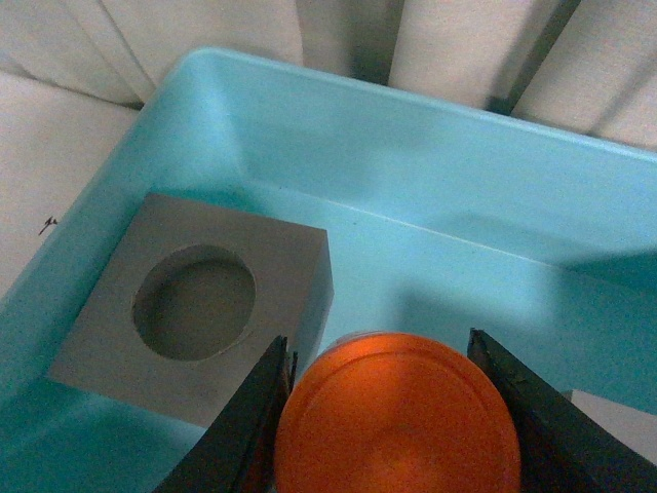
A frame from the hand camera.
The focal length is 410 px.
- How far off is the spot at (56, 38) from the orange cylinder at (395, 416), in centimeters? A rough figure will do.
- Approx. 34 centimeters
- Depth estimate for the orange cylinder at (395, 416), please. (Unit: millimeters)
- Approx. 72 millimeters
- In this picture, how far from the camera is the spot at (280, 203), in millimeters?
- Approx. 279 millimeters
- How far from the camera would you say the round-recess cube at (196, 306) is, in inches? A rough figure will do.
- Approx. 7 inches
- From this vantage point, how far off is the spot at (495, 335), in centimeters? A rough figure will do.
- Approx. 24 centimeters
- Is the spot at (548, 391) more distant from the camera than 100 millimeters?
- No
